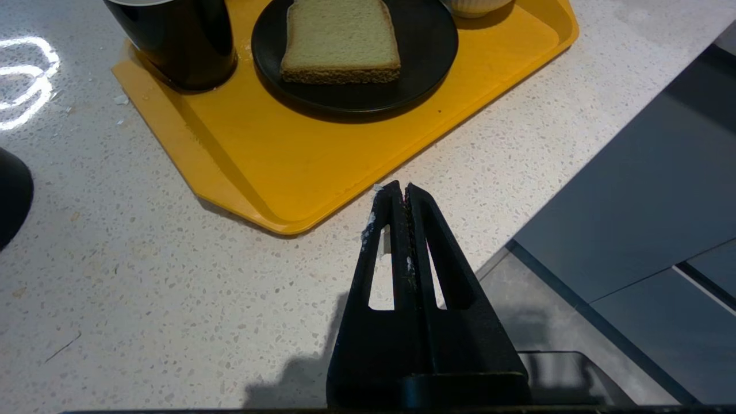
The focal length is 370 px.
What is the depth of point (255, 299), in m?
0.263
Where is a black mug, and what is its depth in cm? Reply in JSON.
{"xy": [177, 29], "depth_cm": 28.6}
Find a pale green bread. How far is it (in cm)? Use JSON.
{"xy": [341, 39], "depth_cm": 35.6}
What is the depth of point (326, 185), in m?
0.305
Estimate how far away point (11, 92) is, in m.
0.352
